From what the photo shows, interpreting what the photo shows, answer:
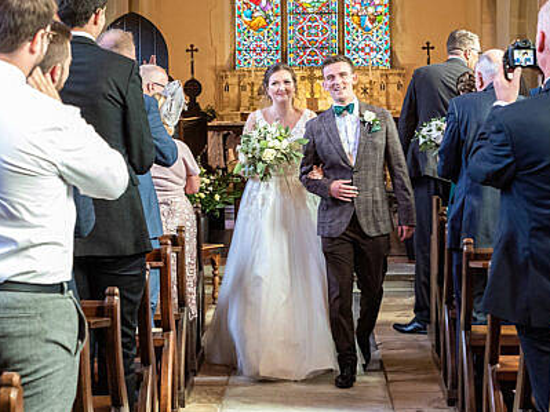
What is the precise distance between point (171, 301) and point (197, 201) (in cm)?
244

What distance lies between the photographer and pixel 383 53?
18.5 meters

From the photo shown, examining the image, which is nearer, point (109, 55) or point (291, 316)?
point (109, 55)

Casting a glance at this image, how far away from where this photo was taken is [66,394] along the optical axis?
2.79m

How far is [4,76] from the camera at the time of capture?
8.73 ft

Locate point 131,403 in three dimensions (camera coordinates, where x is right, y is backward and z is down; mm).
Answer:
(-439, -4138, 603)

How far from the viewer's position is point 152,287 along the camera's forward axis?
16.8ft

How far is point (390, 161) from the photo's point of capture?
19.5 feet

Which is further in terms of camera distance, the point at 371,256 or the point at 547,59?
the point at 371,256

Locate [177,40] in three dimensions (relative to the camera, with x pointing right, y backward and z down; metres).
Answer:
(-1.36, -18.42, -2.29)

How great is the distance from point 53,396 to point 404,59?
16033mm

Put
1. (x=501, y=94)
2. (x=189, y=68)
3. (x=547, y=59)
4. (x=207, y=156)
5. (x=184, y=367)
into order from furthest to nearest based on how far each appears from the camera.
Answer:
(x=189, y=68)
(x=207, y=156)
(x=184, y=367)
(x=501, y=94)
(x=547, y=59)

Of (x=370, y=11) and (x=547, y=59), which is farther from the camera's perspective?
(x=370, y=11)

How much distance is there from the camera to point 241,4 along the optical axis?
733 inches

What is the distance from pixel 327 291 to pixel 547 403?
287 centimetres

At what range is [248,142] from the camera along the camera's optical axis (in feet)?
19.2

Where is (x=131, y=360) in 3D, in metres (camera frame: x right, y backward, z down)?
(-0.43, -4.06, 0.46)

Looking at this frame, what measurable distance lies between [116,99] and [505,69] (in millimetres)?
1406

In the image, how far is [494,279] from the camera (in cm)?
338

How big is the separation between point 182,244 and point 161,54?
10.1 metres

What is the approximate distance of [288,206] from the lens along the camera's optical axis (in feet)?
19.5

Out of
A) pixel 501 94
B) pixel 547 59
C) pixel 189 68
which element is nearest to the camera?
pixel 547 59

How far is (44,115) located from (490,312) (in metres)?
1.30
